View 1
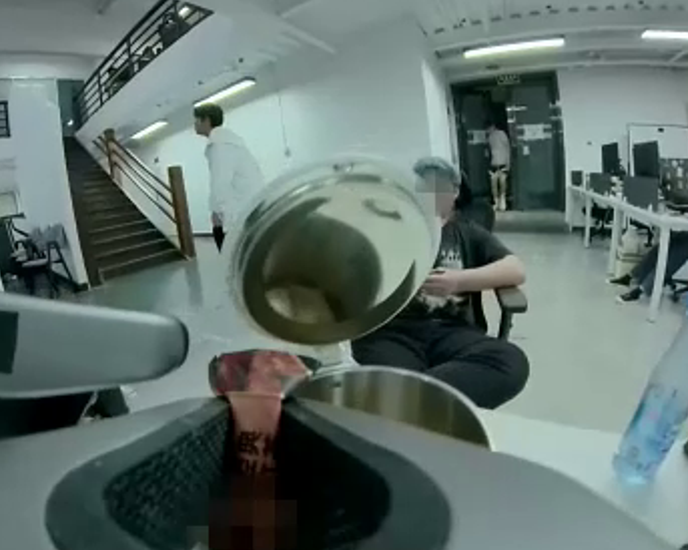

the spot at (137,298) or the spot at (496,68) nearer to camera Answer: The spot at (137,298)
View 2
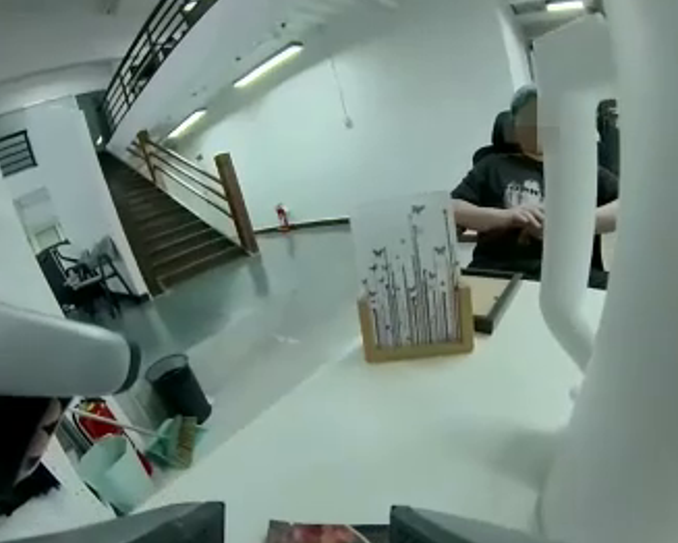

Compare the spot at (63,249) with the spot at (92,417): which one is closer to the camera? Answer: The spot at (92,417)
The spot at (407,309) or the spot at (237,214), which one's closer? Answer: The spot at (407,309)
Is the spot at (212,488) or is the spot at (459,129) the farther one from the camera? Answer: The spot at (459,129)
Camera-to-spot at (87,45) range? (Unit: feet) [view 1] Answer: Approximately 13.1 feet
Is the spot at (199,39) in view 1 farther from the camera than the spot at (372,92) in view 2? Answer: No
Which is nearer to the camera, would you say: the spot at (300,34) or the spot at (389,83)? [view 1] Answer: The spot at (300,34)
